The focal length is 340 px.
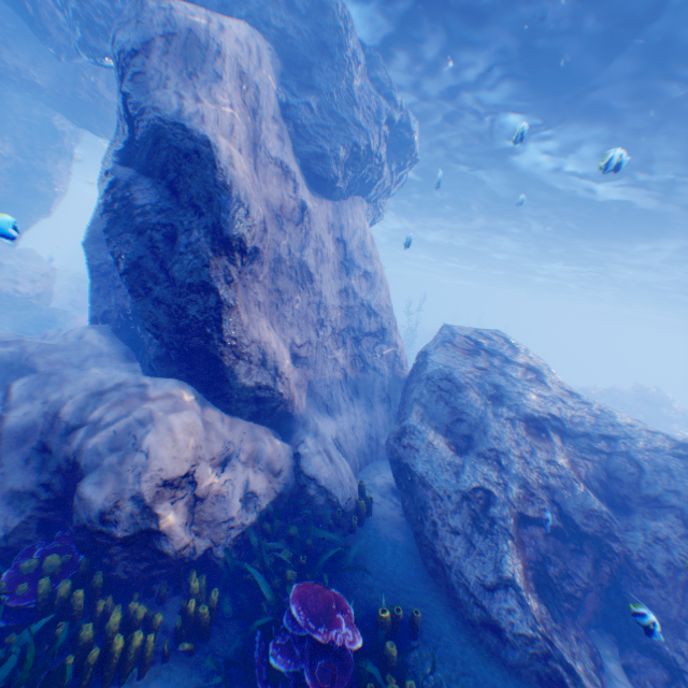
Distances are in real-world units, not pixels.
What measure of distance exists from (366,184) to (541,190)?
10676mm

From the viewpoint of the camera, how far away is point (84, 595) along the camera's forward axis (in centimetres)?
414

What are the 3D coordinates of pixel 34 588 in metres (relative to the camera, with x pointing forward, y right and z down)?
(4.11, -3.70, 2.92)

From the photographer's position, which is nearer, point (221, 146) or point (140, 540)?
point (140, 540)

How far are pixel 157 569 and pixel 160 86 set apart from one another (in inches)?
291

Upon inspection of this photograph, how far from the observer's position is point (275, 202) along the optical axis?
7.63 metres

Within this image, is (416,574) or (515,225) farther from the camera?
(515,225)

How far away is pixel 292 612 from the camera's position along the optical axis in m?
4.08

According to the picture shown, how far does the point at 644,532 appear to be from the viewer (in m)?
6.20

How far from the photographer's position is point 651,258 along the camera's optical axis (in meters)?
22.2

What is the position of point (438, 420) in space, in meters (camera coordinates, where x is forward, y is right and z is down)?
(7.63, 2.09, 1.71)

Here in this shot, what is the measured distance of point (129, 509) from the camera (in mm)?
4238

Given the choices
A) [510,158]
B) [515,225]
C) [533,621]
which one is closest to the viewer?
[533,621]

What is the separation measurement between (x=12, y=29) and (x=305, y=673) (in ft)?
63.9

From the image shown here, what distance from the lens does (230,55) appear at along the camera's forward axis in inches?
260

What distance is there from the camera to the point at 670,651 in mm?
5391

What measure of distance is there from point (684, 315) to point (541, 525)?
4699 cm

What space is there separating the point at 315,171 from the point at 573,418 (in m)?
8.97

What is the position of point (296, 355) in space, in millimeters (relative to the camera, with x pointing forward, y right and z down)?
(8383, -1166, 275)

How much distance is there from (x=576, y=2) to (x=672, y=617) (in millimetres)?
11975

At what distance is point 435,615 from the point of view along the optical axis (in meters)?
5.19

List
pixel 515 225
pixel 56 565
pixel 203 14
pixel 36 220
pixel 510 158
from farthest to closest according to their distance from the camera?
1. pixel 515 225
2. pixel 36 220
3. pixel 510 158
4. pixel 203 14
5. pixel 56 565
